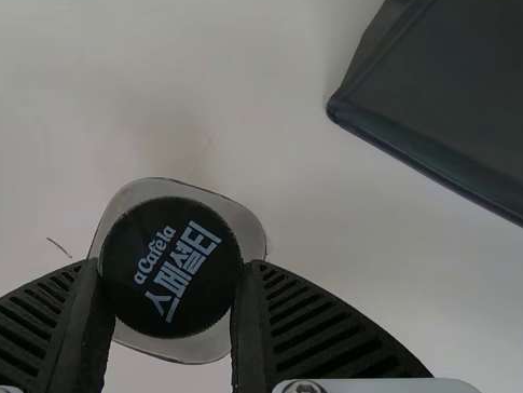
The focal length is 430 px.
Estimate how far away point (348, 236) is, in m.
0.308
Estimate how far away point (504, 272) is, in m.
0.313
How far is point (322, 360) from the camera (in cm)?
7.9
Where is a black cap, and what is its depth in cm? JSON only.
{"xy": [171, 258], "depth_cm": 11.0}
